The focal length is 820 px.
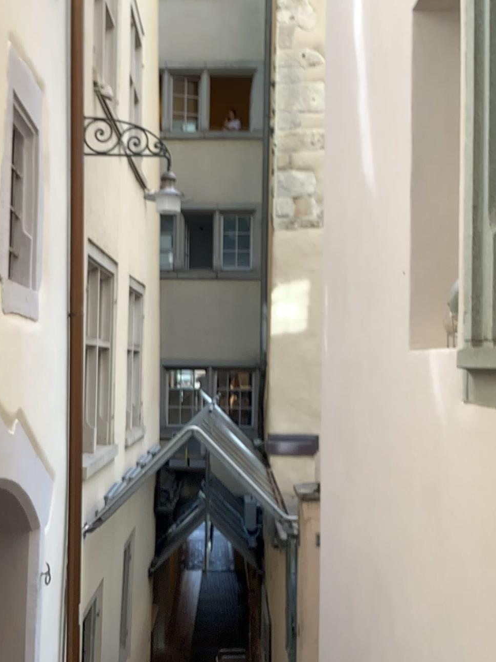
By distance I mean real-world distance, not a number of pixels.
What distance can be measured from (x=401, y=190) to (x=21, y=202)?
2.03m

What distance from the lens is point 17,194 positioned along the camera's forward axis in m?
4.05

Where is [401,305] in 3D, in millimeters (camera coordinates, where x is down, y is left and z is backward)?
(-90, -555, -3029)

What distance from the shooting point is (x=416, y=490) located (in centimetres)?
274

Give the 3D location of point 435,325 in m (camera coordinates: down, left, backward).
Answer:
(-0.02, -0.60, -2.68)

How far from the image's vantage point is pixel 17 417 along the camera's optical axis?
403 centimetres

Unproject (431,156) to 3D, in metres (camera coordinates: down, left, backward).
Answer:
(-0.58, -0.61, -2.79)

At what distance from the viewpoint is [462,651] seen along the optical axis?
217cm

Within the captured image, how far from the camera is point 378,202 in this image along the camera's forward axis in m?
3.30

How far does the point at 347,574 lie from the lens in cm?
407

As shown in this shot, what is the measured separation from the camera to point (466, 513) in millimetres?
2172

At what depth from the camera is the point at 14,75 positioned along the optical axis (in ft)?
12.8

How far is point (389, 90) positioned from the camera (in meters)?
3.17
